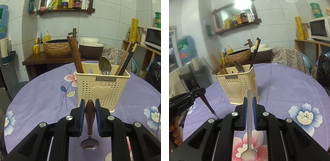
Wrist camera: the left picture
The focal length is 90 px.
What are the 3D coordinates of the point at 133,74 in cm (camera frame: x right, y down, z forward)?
(36.8, -4.2, 52.5)

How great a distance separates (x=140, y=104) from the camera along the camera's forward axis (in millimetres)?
303

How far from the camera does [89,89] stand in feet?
0.749

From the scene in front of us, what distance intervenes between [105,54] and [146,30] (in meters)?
0.677

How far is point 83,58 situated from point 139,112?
2.124ft

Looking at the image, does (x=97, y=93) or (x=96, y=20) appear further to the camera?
(x=96, y=20)

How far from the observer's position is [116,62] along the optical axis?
790mm

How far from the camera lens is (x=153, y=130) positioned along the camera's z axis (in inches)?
7.44

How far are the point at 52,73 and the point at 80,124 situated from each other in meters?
0.465

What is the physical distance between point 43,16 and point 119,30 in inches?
43.79

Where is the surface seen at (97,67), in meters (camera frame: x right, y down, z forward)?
(0.050, -0.040, 0.264)

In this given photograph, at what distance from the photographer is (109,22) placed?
991 millimetres

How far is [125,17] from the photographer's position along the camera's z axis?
3.045 ft

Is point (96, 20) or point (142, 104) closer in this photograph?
point (142, 104)

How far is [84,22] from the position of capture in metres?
0.988

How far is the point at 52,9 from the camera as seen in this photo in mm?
766

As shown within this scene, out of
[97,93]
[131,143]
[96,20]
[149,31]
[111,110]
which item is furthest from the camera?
[96,20]

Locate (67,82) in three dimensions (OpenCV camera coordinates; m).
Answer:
(-0.064, 0.012, 0.432)

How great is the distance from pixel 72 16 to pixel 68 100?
1.102 meters

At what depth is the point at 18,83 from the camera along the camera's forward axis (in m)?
0.905

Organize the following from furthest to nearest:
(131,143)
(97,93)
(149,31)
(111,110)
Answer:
(149,31) > (111,110) > (97,93) > (131,143)

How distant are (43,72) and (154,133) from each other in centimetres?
123.3

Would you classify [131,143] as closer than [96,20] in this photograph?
Yes
